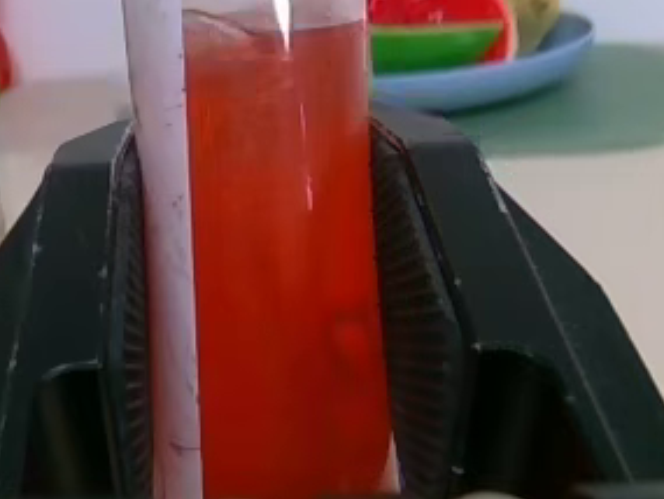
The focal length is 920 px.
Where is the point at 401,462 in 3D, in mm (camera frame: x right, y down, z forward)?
(6, 19, 90)

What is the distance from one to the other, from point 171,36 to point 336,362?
0.035 m

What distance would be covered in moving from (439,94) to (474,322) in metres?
0.415

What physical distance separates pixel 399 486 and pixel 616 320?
0.031 m

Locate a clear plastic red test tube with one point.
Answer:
[264, 255]

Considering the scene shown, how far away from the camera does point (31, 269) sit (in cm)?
7.3

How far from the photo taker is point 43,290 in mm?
71

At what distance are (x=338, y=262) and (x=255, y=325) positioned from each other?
1.0cm

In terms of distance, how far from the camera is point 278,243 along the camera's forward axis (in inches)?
3.48

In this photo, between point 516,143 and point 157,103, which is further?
point 516,143

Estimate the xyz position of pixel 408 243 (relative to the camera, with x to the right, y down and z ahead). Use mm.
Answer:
(7, -1, 83)

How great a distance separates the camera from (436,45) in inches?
18.77

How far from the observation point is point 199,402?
0.092 m

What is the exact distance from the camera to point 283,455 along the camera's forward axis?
0.091 meters

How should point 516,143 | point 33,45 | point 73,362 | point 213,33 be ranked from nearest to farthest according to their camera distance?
point 73,362, point 213,33, point 516,143, point 33,45

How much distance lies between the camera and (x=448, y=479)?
7.5cm

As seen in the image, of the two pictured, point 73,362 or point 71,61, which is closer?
point 73,362

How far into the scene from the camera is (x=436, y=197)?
0.084m
